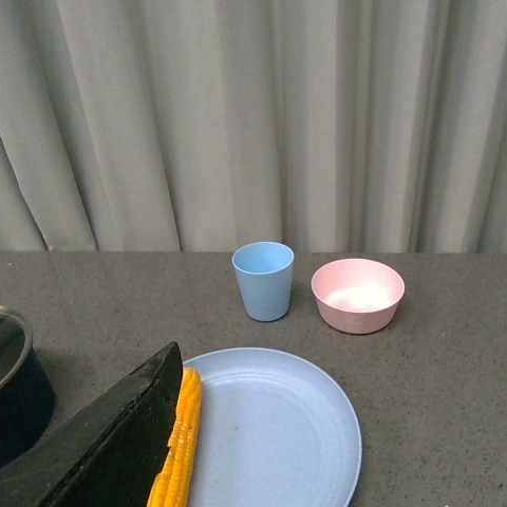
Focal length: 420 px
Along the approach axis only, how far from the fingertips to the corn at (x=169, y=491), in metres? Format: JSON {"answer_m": 0.107}
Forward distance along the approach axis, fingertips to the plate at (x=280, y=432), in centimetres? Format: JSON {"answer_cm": 18.6}
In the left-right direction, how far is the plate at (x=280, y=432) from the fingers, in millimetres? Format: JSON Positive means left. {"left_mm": 39}
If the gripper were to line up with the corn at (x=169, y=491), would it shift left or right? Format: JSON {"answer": "left"}
